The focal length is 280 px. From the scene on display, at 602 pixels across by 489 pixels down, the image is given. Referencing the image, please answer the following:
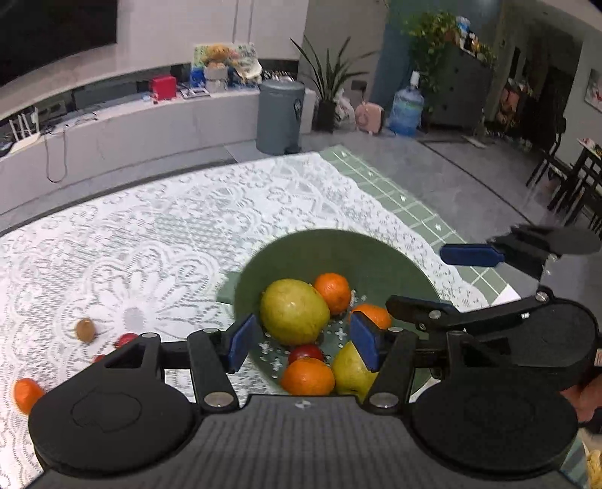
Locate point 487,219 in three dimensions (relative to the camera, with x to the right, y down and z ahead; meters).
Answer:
(1.096, -0.191, 1.398)

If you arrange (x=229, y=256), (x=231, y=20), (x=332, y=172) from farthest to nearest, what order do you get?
(x=231, y=20)
(x=332, y=172)
(x=229, y=256)

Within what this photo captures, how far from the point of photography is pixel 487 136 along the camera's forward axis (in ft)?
9.88

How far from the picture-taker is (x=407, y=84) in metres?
2.16

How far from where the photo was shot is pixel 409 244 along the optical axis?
1.442ft

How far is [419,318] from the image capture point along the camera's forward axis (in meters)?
0.16

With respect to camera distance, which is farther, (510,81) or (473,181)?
(510,81)

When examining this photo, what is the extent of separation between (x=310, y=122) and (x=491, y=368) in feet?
6.33

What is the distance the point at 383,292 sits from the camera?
318mm

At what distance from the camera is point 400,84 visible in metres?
2.17

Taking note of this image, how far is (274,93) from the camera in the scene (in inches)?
50.41

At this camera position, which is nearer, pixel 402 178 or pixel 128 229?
pixel 128 229

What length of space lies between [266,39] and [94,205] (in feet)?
5.36

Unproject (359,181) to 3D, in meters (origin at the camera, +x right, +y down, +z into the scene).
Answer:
(0.120, -0.146, 0.568)

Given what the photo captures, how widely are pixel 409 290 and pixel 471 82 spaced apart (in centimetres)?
316.2

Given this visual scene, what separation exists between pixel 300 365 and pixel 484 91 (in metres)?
3.65

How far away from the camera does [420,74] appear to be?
6.407ft

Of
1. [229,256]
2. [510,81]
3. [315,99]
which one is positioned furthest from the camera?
[510,81]

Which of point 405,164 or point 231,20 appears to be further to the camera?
point 405,164

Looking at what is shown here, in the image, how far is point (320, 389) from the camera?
0.21 metres

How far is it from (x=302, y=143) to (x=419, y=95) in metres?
1.19

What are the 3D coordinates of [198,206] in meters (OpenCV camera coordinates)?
(-0.172, -0.074, 0.439)
